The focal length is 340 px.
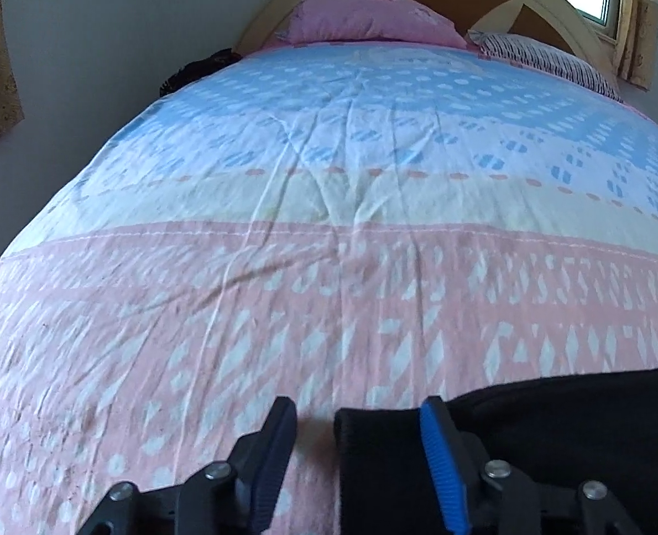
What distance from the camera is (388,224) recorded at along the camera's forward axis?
0.20m

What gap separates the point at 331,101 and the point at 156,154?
0.726 feet

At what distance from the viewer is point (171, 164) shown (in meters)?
0.29

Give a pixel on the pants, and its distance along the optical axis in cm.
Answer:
(614,440), 8.7 cm

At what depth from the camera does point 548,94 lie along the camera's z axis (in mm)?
582

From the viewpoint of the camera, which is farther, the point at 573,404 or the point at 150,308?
the point at 150,308

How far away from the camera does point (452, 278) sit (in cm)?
16.9

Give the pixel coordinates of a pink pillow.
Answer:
[366, 19]

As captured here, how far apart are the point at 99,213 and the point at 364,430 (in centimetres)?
27.8

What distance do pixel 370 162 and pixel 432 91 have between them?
0.970 ft

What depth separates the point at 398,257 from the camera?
0.595 feet

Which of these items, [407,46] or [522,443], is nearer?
[522,443]

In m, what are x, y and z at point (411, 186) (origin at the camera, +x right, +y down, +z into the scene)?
(0.058, -0.059, 0.235)

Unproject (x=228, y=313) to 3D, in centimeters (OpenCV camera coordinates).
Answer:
(-4.9, 2.1, 15.9)

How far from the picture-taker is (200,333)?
0.494 ft

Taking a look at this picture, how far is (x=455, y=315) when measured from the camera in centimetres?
15.1

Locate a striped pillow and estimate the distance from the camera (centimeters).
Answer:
[542,58], 95.4 centimeters

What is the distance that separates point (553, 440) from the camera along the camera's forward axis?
9.4 centimetres

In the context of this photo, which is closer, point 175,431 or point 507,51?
point 175,431

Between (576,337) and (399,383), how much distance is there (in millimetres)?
100
